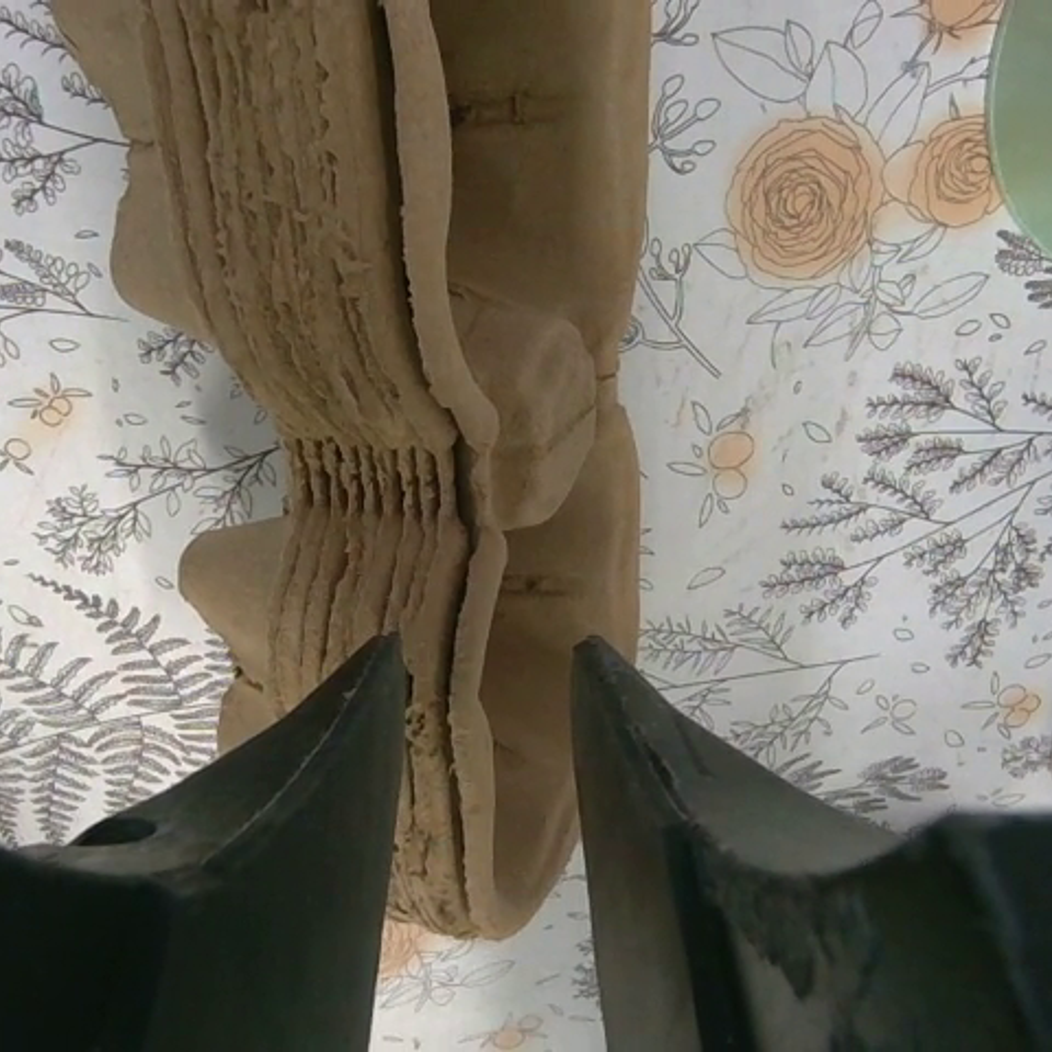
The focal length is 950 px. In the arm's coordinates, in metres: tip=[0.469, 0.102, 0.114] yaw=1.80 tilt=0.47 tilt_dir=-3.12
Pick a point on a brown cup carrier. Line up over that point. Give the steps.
Brown cup carrier: at (382, 231)
Where the gripper would land: (476, 601)
Gap right in the image ≈ -0.012 m
Gap up in the image ≈ 0.062 m
Image right, in the arm's axes = (cos(yaw), sin(yaw)) = (cos(1.80), sin(1.80)) = (-0.227, 0.974)
Image up, in the arm's axes = (-sin(yaw), cos(yaw)) = (-0.974, -0.227)
Move = gap right × image right + gap up × image up = -0.012 × (-0.227, 0.974) + 0.062 × (-0.974, -0.227) = (-0.058, -0.026) m
Goal = tip + move = (0.469, 0.102) + (-0.058, -0.026) = (0.411, 0.076) m
Length of the move = √((-0.058)² + (-0.026)²) = 0.064 m
Lined up before moving (within 0.02 m)? 0.064 ≥ 0.02, so no
